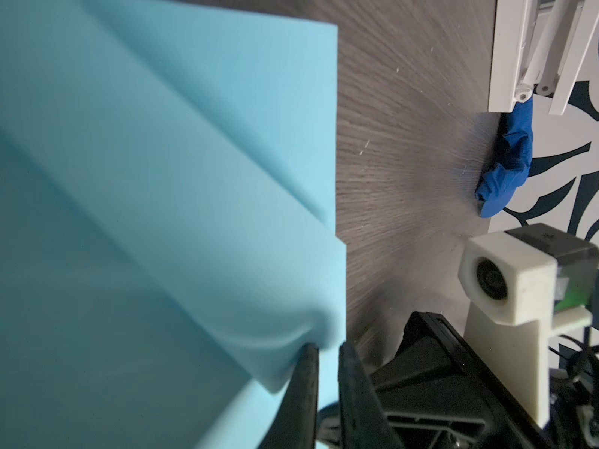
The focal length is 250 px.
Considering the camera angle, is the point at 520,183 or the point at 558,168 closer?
the point at 520,183

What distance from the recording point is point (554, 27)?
20.1cm

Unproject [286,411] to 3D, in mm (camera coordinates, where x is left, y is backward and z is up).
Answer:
(3, -65, -44)

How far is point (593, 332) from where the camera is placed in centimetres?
44.3

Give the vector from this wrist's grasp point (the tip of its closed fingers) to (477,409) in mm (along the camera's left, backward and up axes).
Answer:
(-74, -16, -34)

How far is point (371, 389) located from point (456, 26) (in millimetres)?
209

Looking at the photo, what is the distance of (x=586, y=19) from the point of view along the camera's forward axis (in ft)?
0.58

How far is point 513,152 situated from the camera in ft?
1.09

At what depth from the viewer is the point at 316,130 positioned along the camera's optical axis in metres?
0.09

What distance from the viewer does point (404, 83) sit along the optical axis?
0.12 m

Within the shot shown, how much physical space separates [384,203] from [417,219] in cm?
6.0

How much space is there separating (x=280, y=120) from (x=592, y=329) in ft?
2.39

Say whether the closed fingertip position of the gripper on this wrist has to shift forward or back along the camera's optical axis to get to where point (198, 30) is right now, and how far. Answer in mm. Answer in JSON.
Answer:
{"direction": "back", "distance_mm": 39}

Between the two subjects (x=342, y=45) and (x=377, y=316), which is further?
(x=377, y=316)

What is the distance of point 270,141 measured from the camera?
7.1 centimetres

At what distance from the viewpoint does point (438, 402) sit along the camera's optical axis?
0.12m

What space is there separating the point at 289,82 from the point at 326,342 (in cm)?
9.3

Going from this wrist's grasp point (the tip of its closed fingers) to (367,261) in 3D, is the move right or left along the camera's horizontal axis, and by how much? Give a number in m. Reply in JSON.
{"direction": "right", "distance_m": 0.029}

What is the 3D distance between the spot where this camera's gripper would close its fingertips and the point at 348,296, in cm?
4.1

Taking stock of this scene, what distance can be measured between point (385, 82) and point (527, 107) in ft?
1.19

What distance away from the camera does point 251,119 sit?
6.7 centimetres

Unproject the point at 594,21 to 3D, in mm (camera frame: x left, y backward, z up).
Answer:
(-245, -176, 158)

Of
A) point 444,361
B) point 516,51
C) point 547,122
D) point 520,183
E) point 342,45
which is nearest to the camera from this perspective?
point 342,45

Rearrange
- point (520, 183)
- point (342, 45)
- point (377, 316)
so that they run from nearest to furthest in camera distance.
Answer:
point (342, 45)
point (377, 316)
point (520, 183)

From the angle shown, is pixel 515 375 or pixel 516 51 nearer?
pixel 515 375

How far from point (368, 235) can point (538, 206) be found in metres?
0.59

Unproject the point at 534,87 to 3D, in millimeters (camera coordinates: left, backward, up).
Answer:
(-258, -244, 141)
